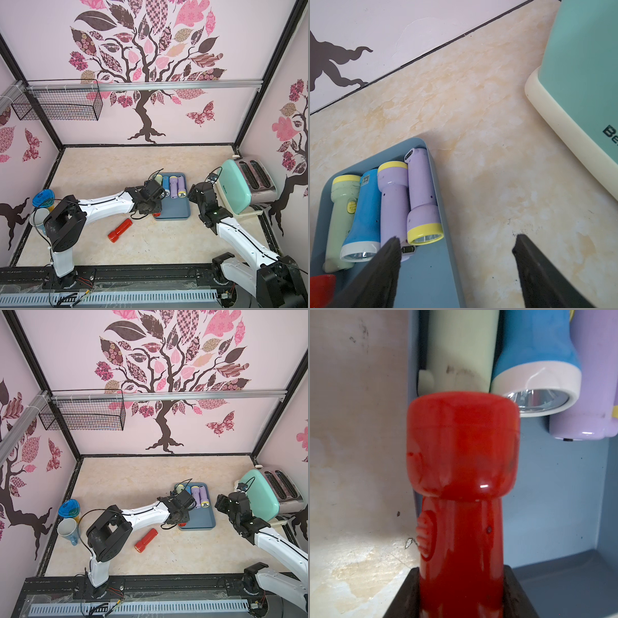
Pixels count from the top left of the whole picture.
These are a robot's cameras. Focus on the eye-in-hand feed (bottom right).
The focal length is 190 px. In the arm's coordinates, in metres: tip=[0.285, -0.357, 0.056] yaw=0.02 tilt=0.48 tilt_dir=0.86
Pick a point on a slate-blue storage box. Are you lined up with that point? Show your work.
Slate-blue storage box: at (558, 492)
Going straight down, the gripper lands at: (436, 541)
Gap right in the picture ~ 0.106 m
Gap up in the picture ~ 0.027 m
Picture right, in the arm's axes = (cos(yaw), sin(yaw)) = (cos(0.02), sin(0.02)) = (1.000, 0.020)
Picture up, in the arm's axes = (-sin(yaw), cos(yaw)) = (-0.020, 1.000)
Move = gap right * picture right + gap up * picture up = 0.106 * (1.000, 0.020) + 0.027 * (-0.020, 1.000) = (0.105, 0.029) m
Goal = tip + move = (0.285, -0.357) + (0.105, 0.029) = (0.390, -0.328) m
Distance to move = sqrt(0.105**2 + 0.029**2) = 0.109 m
Lined up (within 0.02 m)? 0.109 >= 0.02, so no
